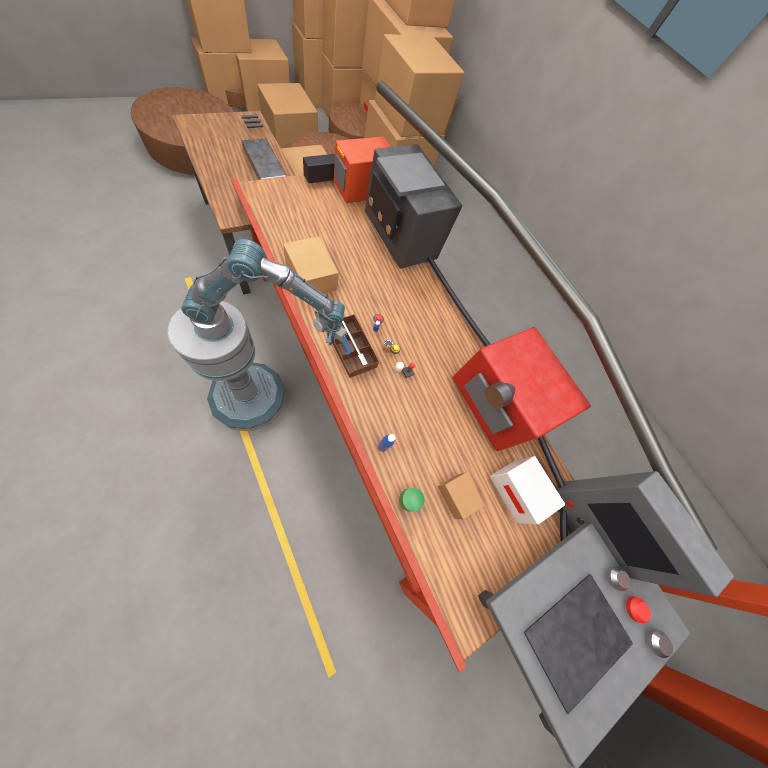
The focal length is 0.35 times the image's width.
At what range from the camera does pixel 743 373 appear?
2445 millimetres

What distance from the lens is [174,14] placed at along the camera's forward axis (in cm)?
305.5

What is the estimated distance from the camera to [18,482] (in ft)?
6.30

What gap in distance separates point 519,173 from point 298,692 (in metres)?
5.03

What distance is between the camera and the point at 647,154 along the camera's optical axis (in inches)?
97.77

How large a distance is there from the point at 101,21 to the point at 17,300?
288.7 cm

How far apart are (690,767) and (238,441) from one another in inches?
119.84

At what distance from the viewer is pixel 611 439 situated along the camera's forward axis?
9.692 feet

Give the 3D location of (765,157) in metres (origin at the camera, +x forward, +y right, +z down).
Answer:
(1.992, 2.515, -1.493)

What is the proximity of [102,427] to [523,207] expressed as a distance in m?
4.59

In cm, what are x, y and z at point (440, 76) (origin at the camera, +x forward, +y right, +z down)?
(270.9, 50.7, -275.7)

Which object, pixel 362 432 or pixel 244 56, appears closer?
pixel 362 432

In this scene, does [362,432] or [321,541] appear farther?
[321,541]

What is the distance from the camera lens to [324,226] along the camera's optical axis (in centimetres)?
213.2

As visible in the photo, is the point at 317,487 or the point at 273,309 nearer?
the point at 317,487

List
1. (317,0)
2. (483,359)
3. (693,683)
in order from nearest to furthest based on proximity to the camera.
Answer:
(483,359) < (693,683) < (317,0)

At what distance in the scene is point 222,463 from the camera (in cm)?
219.3

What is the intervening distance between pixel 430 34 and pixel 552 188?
1896 millimetres

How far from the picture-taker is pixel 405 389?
5.828 feet

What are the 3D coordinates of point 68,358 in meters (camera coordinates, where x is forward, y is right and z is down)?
(2.252, -2.352, -0.190)

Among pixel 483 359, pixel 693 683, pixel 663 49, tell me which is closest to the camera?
pixel 483 359

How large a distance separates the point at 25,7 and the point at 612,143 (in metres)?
5.30

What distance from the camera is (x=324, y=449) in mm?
2374
